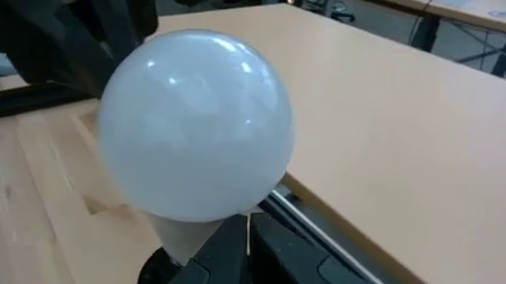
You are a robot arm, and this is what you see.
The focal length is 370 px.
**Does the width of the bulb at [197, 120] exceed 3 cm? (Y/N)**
Y

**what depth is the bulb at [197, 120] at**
About 9.7 cm from the camera.

